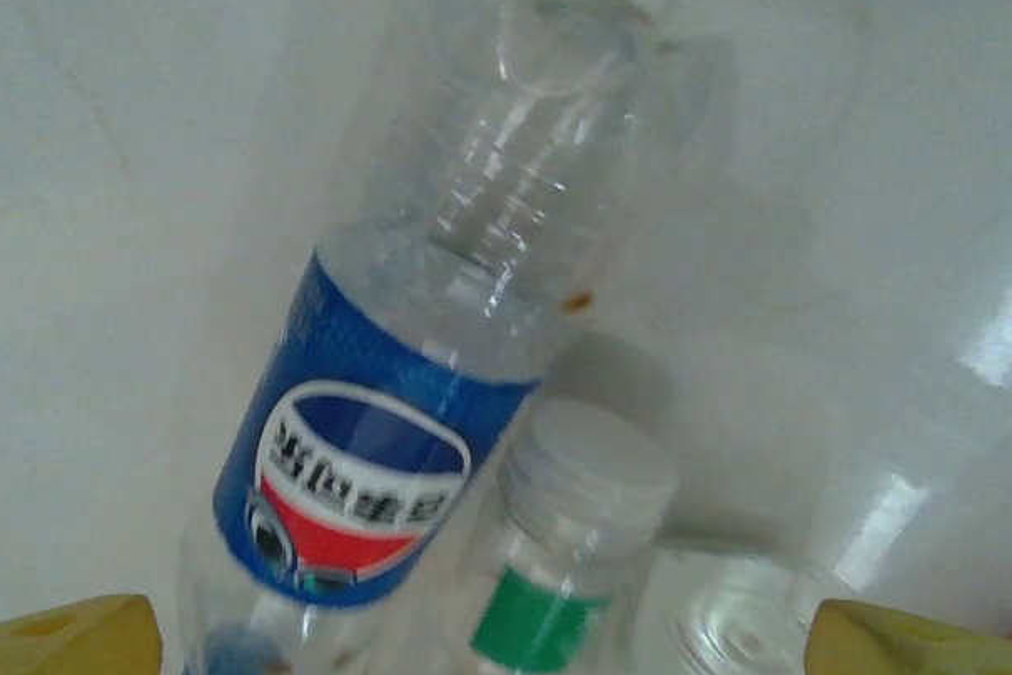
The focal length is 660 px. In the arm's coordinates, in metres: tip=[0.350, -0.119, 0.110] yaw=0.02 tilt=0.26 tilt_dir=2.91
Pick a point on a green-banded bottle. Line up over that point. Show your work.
Green-banded bottle: at (570, 563)
Spot straight below the gripper: (558, 419)
Gap right in the image ≈ 0.006 m
Gap up in the image ≈ -0.028 m
Image right, in the arm's axes = (cos(yaw), sin(yaw)) = (cos(0.02), sin(0.02)) = (1.000, 0.020)
Image up, in the arm's axes = (-sin(yaw), cos(yaw)) = (-0.020, 1.000)
Move = gap right × image right + gap up × image up = 0.006 × (1.000, 0.020) + (-0.028) × (-0.020, 1.000) = (0.007, -0.028) m
Target = tip + move = (0.350, -0.119) + (0.007, -0.028) = (0.357, -0.147) m
Distance to move = √(0.007² + (-0.028)²) = 0.029 m
Already lined up (within 0.02 m)? 0.029 ≥ 0.02, so no
